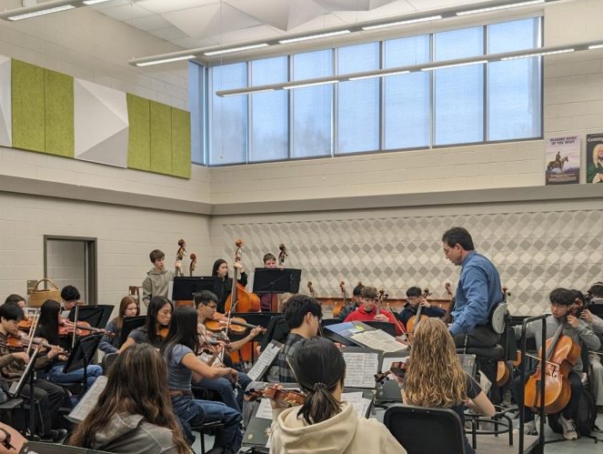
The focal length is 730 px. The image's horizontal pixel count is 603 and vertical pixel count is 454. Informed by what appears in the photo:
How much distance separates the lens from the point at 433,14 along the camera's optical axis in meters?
8.46

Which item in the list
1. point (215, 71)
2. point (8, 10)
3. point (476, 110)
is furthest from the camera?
point (215, 71)

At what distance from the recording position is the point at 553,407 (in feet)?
20.4

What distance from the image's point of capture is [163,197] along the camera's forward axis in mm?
11862

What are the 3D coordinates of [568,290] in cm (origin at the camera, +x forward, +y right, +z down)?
(629, 230, 55)

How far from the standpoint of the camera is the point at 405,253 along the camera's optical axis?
1182 centimetres

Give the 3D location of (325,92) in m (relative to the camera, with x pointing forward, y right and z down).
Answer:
(12.67, 0.40, -2.28)

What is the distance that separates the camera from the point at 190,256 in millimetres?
12225

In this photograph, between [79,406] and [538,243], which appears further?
[538,243]

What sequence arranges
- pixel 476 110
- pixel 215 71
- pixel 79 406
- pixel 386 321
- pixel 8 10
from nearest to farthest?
1. pixel 79 406
2. pixel 386 321
3. pixel 8 10
4. pixel 476 110
5. pixel 215 71

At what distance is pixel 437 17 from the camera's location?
27.8ft

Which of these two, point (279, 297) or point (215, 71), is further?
point (215, 71)

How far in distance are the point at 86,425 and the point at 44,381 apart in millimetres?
3619

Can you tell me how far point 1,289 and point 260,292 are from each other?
11.8 ft

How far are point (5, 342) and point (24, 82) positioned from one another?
16.1 ft

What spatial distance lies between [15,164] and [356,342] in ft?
21.6

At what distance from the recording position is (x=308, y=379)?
2.61 meters

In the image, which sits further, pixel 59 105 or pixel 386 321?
pixel 59 105

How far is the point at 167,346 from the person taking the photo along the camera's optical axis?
4933 millimetres

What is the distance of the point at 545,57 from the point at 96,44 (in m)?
6.59

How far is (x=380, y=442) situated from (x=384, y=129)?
10.0 meters

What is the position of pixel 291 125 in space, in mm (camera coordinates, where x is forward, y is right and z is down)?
(12866, -180, -1754)

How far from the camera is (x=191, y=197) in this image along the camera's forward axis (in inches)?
499
